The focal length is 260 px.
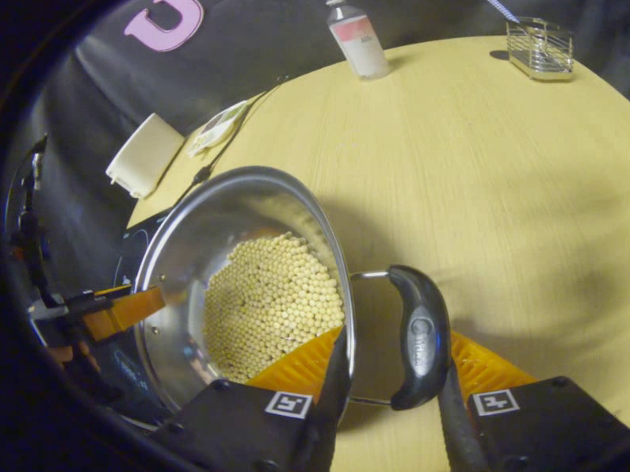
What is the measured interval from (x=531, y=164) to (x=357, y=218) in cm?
17.1

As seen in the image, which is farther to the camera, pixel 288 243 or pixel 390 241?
pixel 288 243

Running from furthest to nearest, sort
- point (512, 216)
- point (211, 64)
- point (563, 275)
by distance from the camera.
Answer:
1. point (211, 64)
2. point (512, 216)
3. point (563, 275)

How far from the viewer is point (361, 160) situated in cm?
25.9

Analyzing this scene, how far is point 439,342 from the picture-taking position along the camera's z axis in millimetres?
81

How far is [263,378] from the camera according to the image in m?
0.088

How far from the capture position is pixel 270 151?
0.367 meters

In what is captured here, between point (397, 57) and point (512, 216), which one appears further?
point (397, 57)

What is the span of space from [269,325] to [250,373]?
56 millimetres

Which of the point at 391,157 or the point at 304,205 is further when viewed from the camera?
the point at 391,157

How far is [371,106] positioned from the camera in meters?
0.304

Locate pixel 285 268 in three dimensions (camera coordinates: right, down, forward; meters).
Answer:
(-0.026, 0.031, 0.217)

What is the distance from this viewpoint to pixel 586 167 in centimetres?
11.9

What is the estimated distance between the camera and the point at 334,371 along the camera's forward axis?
0.092 meters

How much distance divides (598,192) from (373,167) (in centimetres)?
22.3

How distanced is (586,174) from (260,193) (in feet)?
0.940

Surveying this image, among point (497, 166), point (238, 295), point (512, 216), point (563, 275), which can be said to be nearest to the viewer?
point (563, 275)

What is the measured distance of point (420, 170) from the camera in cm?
21.4

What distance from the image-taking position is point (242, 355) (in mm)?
202

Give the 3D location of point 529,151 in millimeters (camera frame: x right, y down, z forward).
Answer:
(191, -90, 159)

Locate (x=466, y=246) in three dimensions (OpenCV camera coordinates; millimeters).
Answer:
(109, 10, 162)

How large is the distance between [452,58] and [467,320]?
0.456 m

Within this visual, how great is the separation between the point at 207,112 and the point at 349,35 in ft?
1.840
